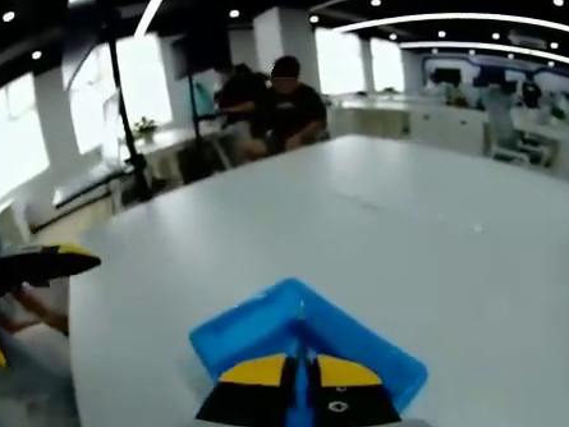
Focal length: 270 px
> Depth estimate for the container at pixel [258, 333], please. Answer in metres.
Depth: 0.257 m.
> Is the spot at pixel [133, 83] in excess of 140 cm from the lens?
yes
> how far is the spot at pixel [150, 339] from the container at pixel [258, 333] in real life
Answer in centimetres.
Roughly 14.3 cm in a straight line.
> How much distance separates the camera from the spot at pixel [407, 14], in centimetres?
Roughly 351.0 cm.
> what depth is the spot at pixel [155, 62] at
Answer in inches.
The depth is 131.5 in.
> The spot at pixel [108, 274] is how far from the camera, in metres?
Approximately 0.412 m.
